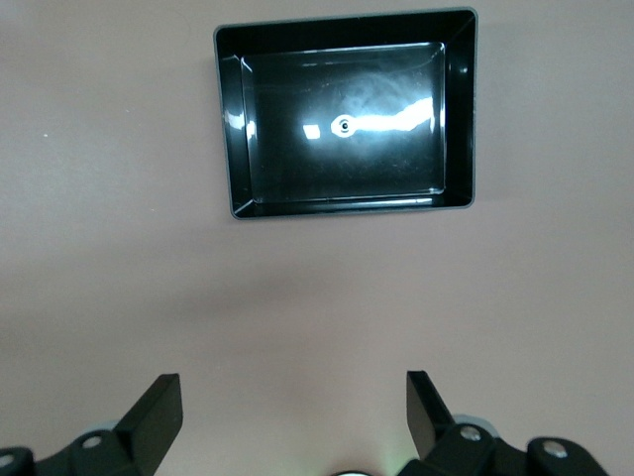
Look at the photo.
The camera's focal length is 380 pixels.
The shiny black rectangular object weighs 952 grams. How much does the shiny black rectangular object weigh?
It weighs 952 grams.
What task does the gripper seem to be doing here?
Possibly reaching for a tray
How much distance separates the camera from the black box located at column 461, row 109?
Approx. 529 millimeters.
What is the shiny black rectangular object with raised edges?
An empty shallow tray
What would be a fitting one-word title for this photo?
Tray
